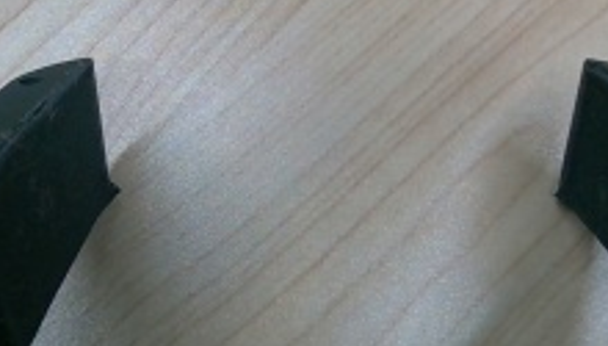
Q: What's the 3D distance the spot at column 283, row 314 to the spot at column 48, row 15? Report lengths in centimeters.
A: 7
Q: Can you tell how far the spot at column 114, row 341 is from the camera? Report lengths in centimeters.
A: 10
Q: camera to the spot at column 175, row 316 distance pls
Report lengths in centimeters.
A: 10
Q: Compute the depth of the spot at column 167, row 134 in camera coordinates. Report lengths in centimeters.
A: 11
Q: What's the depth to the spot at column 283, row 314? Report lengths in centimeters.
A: 10
